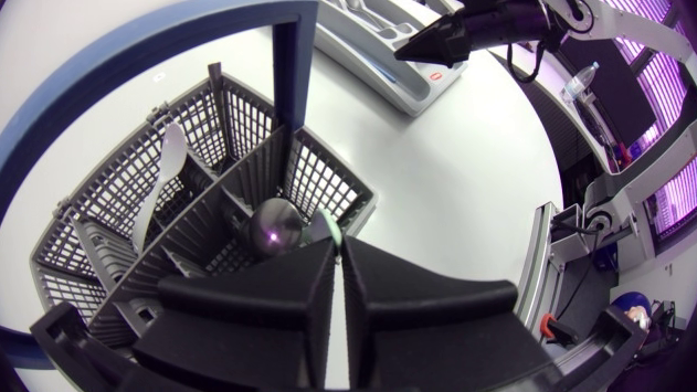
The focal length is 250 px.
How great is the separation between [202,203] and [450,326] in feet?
0.423

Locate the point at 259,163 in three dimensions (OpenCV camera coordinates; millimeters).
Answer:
(-56, -20, 150)

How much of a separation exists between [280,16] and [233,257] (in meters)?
0.203

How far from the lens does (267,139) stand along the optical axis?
0.141m

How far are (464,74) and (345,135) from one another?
15.07 inches

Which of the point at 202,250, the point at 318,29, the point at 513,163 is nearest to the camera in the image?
the point at 202,250

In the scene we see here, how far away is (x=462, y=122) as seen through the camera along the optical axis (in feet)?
1.311

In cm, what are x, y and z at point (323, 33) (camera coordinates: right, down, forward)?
(-3.7, -24.5, 32.1)

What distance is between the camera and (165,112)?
0.129 metres

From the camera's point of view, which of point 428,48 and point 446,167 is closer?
point 428,48

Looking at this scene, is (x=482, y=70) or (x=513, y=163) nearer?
(x=513, y=163)

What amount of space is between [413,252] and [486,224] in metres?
0.137

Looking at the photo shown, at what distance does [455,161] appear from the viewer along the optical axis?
351 mm

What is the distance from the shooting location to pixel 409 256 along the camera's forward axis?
27.0 centimetres

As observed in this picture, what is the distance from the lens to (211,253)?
0.182 meters

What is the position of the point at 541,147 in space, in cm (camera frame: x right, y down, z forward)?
(49.0, -11.1, 48.5)

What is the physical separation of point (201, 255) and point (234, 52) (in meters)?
0.321

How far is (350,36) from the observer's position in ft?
1.255

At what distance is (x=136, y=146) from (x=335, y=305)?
8.50 inches

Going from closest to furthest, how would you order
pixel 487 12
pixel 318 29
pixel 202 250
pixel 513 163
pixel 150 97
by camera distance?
pixel 202 250 → pixel 487 12 → pixel 150 97 → pixel 318 29 → pixel 513 163

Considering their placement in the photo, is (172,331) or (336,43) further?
(336,43)

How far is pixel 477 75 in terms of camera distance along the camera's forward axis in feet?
1.672

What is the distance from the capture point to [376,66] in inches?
15.07
